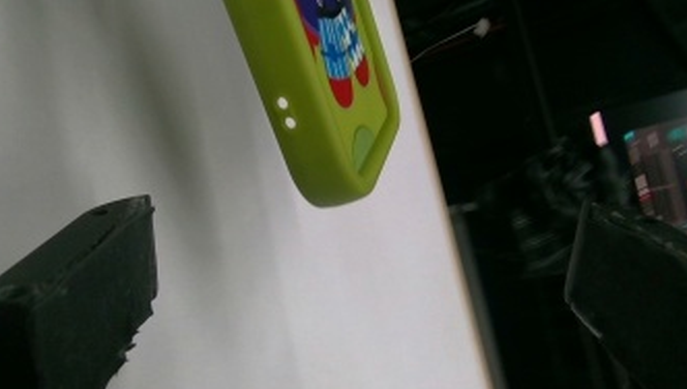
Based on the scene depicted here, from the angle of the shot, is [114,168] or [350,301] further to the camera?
[350,301]

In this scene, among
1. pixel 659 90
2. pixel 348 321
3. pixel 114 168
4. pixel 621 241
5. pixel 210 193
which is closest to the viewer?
pixel 621 241

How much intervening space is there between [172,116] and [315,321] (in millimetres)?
117

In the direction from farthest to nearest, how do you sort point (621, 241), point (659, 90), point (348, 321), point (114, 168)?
point (659, 90) → point (348, 321) → point (114, 168) → point (621, 241)

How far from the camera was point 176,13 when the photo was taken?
178 mm

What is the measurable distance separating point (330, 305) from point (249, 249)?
6.5cm

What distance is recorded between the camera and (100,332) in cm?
6.5

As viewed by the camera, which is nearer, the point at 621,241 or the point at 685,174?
the point at 621,241

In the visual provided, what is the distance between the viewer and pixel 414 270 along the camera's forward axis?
35.0cm

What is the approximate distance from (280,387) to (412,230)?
0.206 metres

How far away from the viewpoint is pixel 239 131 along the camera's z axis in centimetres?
19.7

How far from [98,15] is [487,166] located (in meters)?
1.339

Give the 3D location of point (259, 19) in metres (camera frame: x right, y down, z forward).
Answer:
(-0.017, -0.035, 0.087)

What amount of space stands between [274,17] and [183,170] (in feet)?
0.304

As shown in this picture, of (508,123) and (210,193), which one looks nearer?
(210,193)

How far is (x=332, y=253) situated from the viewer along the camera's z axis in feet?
0.805

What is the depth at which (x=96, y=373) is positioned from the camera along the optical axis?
0.065 metres

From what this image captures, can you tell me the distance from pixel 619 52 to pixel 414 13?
61.4 centimetres

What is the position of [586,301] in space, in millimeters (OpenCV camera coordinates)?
(46, 20, 89)

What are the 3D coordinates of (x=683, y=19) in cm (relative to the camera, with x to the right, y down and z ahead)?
(111.5, -57.6, 152.0)

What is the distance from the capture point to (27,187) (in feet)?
0.374

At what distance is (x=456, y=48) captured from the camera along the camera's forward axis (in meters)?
1.546

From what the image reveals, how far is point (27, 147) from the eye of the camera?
116 mm
